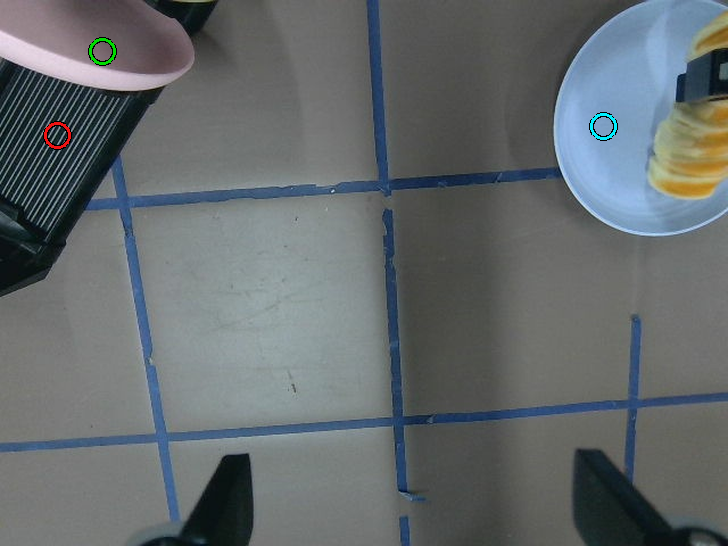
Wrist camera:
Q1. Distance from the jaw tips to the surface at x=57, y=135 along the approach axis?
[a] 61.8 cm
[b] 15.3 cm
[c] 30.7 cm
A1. c

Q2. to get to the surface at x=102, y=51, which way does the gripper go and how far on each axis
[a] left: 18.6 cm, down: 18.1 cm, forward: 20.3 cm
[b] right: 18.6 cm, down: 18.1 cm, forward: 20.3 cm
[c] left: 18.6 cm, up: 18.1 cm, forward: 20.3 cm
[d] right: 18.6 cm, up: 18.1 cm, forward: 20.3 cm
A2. c

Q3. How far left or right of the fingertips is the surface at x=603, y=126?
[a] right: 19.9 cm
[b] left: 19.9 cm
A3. a

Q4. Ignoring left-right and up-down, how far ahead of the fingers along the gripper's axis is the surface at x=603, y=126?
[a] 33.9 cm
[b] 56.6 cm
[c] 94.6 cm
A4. a

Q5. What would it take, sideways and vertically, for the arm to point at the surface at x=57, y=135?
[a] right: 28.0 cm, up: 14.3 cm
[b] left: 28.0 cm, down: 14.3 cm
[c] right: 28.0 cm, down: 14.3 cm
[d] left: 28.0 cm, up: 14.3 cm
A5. d

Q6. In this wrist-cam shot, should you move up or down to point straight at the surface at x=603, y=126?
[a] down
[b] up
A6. b

